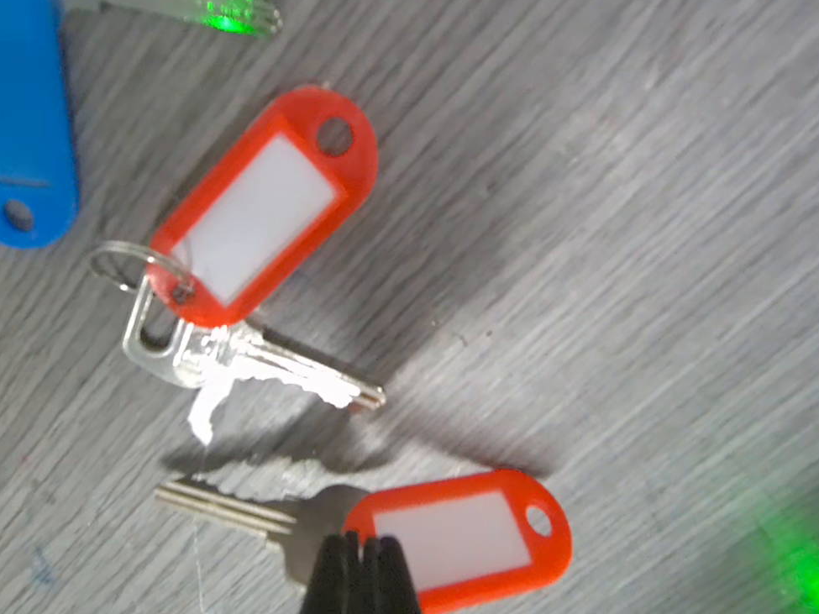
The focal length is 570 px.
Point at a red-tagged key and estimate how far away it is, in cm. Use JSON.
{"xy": [292, 180], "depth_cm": 9.7}
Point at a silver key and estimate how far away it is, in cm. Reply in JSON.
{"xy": [292, 522], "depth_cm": 11.6}
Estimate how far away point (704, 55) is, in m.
0.091
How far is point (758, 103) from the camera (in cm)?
9.4
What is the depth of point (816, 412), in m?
0.117
